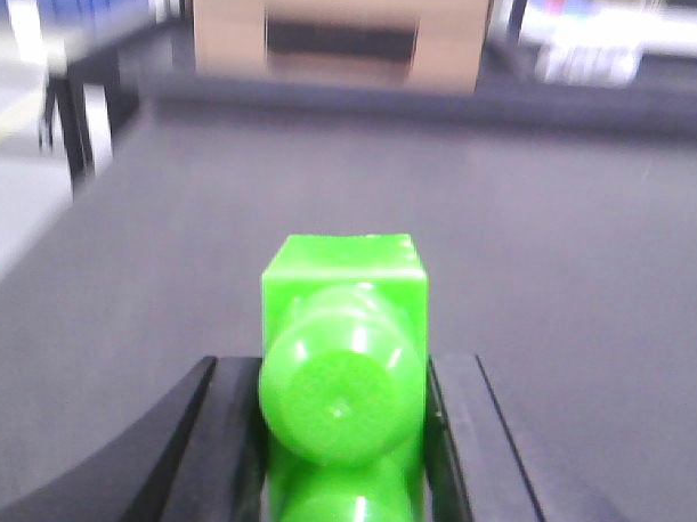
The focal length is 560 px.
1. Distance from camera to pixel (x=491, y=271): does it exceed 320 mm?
Yes
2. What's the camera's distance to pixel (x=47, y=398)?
41 cm
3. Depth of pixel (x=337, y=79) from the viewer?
87 cm
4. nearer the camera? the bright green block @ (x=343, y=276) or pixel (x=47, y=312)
The bright green block @ (x=343, y=276)
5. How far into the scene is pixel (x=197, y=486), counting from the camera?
8 cm
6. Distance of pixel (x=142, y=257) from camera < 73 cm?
Yes
